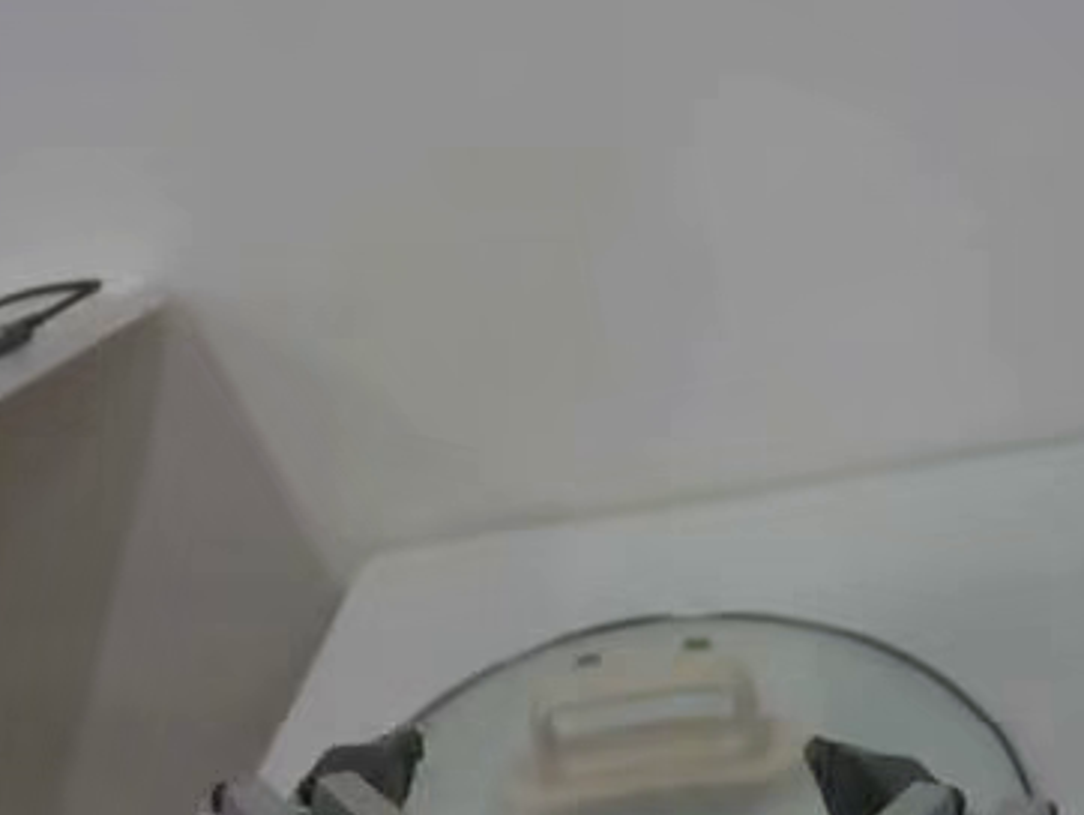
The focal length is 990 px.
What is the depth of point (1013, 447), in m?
0.62
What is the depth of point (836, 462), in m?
0.63
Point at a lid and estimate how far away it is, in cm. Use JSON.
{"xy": [624, 738], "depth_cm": 36.6}
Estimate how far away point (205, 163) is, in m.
0.56
